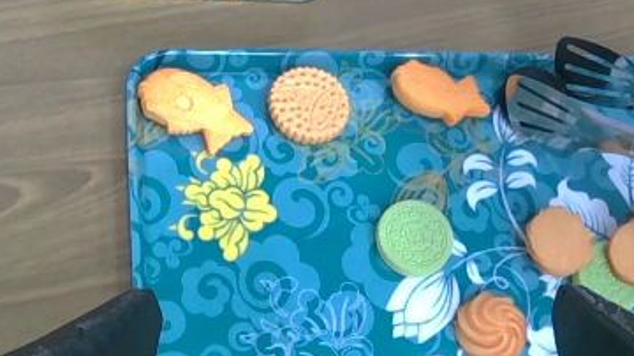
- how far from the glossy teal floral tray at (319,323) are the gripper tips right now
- 21.6 cm.
